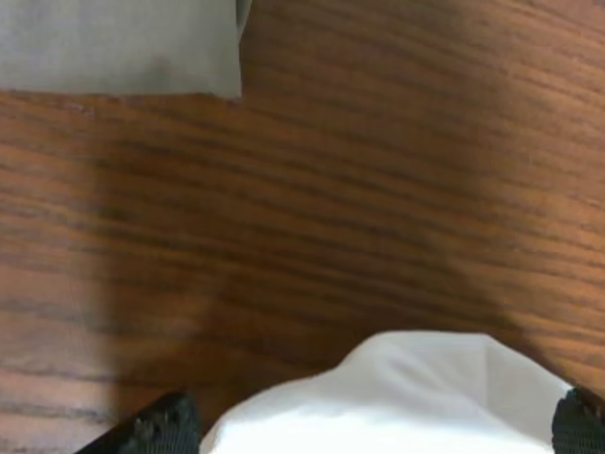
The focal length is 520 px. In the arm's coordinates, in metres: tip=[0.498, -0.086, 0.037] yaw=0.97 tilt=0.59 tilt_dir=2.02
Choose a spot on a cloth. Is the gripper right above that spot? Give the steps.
Cloth: pixel (401, 438)
Where the gripper would land: (325, 371)
Error right in the picture ≈ 0.020 m
Error up in the picture ≈ -0.017 m
Picture right, in the arm's axes = (cos(yaw), sin(yaw)) = (cos(0.97), sin(0.97)) = (0.565, 0.825)
Picture up, in the arm's axes = (-sin(yaw), cos(yaw)) = (-0.825, 0.565)
Move = error right · picture right + error up · picture up = 0.020 · (0.565, 0.825) + (-0.017) · (-0.825, 0.565) = (0.025, 0.007) m
Target = tip + move = (0.498, -0.086) + (0.025, 0.007) = (0.523, -0.079) m
Length of the move = √(0.025² + 0.007²) = 0.026 m
Lined up (within 0.02 m)? 0.026 ≥ 0.02, so no
